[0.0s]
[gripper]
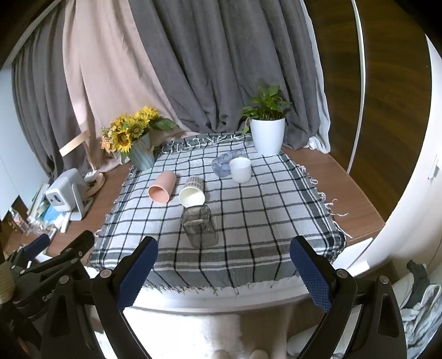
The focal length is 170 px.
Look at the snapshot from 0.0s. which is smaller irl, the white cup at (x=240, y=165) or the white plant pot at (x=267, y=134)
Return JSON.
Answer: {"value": "white cup"}
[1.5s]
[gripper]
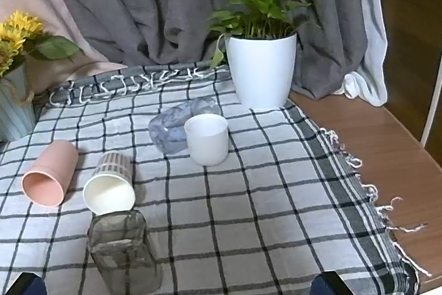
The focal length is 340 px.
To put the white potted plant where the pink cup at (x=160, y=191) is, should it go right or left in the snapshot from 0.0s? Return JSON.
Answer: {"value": "left"}
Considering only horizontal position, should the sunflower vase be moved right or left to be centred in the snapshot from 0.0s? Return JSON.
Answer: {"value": "right"}
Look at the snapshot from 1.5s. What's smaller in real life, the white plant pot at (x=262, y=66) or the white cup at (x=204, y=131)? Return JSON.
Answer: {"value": "white cup"}
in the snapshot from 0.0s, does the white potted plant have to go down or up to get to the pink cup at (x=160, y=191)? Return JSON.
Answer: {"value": "down"}
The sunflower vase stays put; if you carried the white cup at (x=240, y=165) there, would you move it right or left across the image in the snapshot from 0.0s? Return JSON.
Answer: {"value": "left"}
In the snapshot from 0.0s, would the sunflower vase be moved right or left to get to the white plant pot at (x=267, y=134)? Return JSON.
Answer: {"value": "right"}
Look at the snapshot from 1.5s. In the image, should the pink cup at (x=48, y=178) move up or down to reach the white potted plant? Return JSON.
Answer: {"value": "up"}
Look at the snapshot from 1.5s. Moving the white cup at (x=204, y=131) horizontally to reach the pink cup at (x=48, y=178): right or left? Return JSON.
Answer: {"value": "left"}
